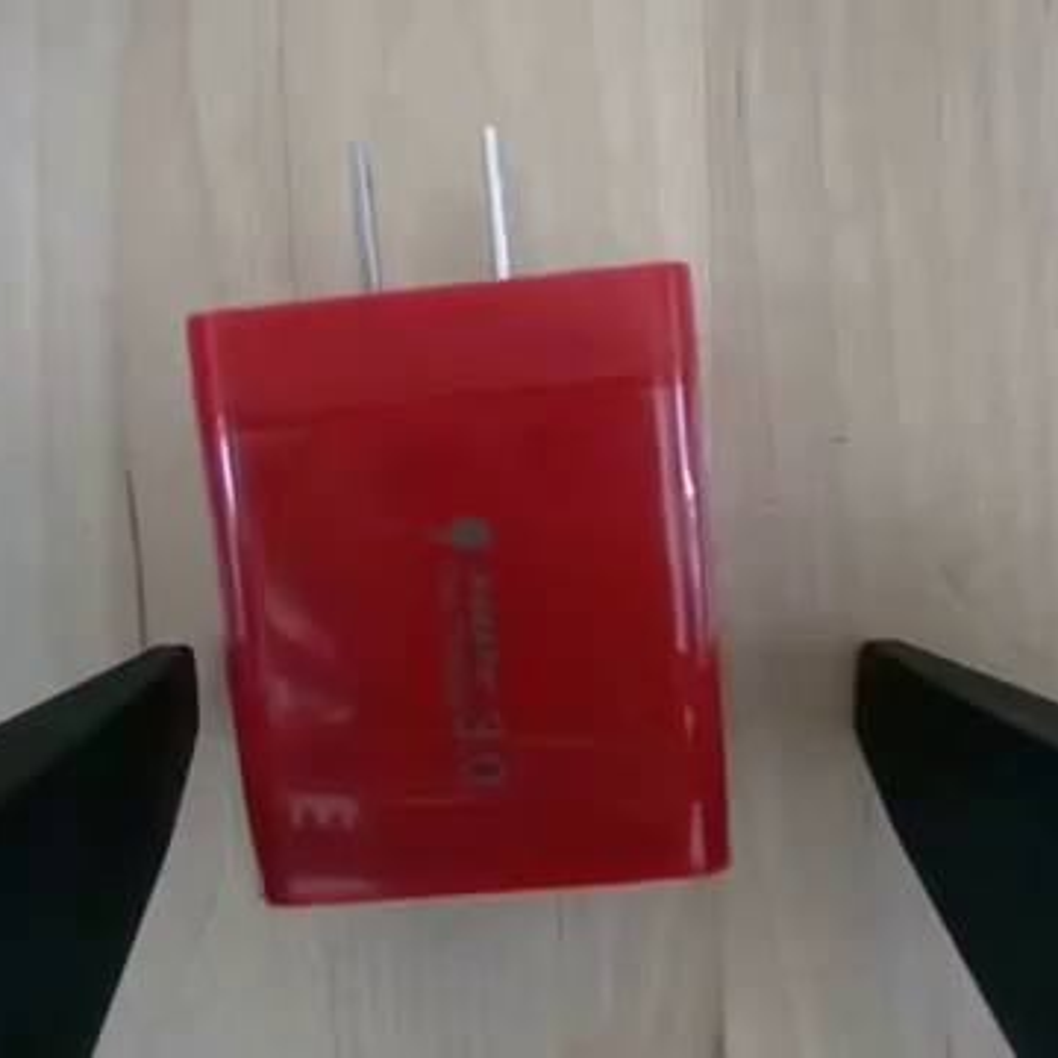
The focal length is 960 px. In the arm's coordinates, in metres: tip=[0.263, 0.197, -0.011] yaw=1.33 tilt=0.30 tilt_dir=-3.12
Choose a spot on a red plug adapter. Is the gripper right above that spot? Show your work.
Red plug adapter: pixel (448, 427)
Where the gripper would land: (540, 684)
Error right in the image ≈ -0.008 m
Error up in the image ≈ 0.029 m
Image right, in the arm's axes = (cos(yaw), sin(yaw)) = (cos(1.33), sin(1.33)) = (0.238, 0.971)
Image up, in the arm's axes = (-sin(yaw), cos(yaw)) = (-0.971, 0.238)
Move = error right · image right + error up · image up = -0.008 · (0.238, 0.971) + 0.029 · (-0.971, 0.238) = (-0.030, -0.001) m
New position = tip + move = (0.263, 0.197) + (-0.030, -0.001) = (0.233, 0.196) m
Distance to move = √((-0.030)² + (-0.001)²) = 0.030 m
Lined up (within 0.02 m)? 0.030 ≥ 0.02, so no
